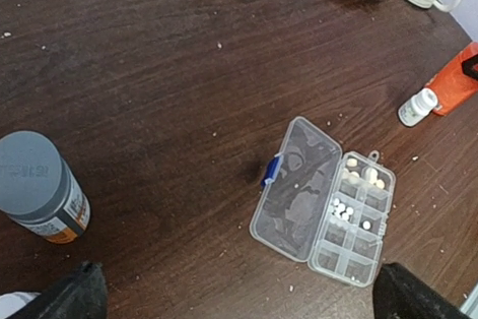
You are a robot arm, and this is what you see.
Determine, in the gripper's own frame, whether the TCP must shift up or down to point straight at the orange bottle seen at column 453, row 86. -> down
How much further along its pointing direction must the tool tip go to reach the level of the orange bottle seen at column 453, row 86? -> 30.2 centimeters
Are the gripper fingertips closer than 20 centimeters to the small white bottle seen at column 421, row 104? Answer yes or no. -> no
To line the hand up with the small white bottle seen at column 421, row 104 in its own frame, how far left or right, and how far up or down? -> right 21.6 centimeters, then down 5.9 centimeters
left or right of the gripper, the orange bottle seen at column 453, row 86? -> right
